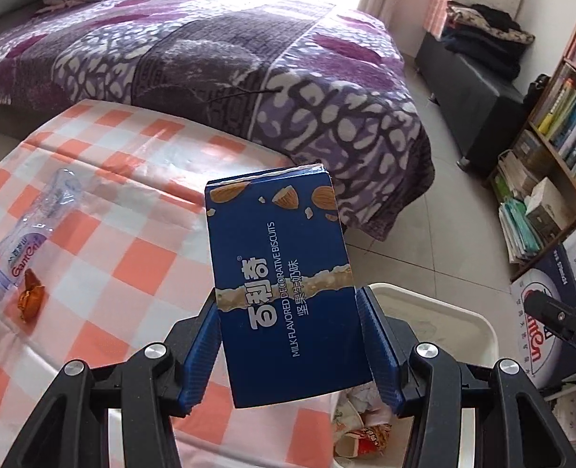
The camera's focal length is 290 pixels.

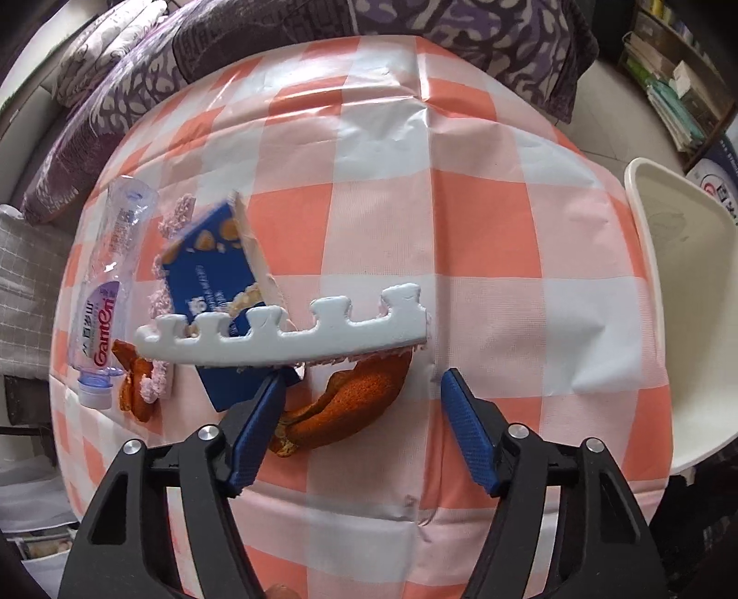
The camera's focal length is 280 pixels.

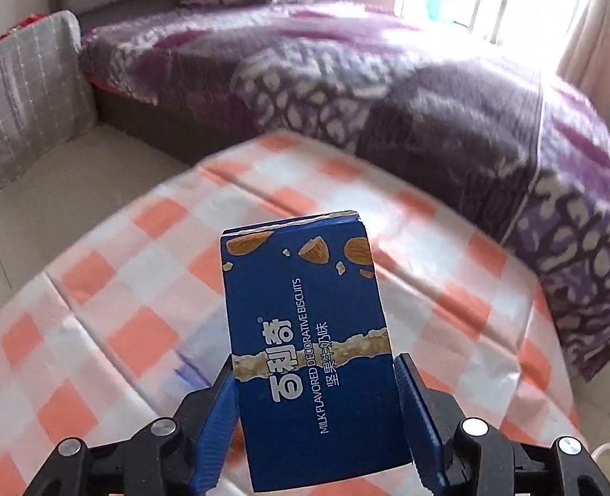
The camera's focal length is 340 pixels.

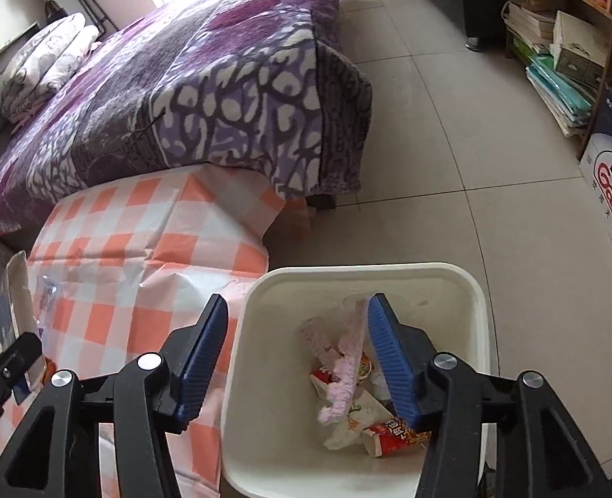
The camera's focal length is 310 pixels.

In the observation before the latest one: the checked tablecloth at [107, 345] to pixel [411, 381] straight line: 28.7 cm
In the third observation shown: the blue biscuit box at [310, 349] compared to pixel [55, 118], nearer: the blue biscuit box at [310, 349]
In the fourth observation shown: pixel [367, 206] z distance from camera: 63.9 cm
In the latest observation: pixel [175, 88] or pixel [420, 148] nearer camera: pixel [175, 88]
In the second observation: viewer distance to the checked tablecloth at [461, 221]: 12.9 cm
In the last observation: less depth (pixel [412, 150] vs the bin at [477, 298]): the bin at [477, 298]
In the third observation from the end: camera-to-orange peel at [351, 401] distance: 10.5 cm
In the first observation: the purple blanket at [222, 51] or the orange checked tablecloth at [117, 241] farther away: the purple blanket
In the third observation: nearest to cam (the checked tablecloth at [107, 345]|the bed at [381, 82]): the checked tablecloth
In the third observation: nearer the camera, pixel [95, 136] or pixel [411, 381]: pixel [411, 381]
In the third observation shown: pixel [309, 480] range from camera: 9.4 cm
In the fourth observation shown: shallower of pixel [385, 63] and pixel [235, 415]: pixel [235, 415]
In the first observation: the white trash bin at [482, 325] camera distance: 32.3 cm
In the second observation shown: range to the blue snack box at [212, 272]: 12.0 cm
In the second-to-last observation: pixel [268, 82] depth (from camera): 56.2 cm
